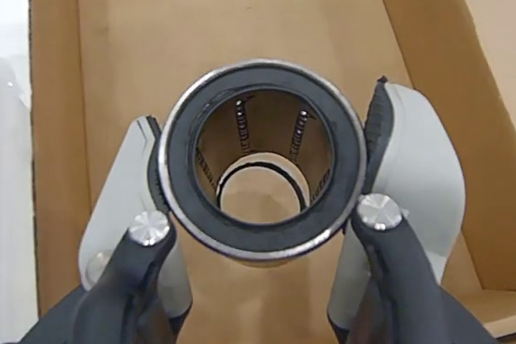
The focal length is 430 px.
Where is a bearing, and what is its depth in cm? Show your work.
Location: (262, 242)
Endpoints: (213, 250), (308, 70)
Apparent size = √((308 - 213)² + (250 - 70)²) = 204 px
Physical size ≈ 5.0 cm
Distance from the camera = focal length · physical size / apparent size = 430 · 5.0 / 204 = 10.5 cm
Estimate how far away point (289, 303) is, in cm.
22.6
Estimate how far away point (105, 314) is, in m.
0.072
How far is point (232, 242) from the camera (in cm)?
10.1
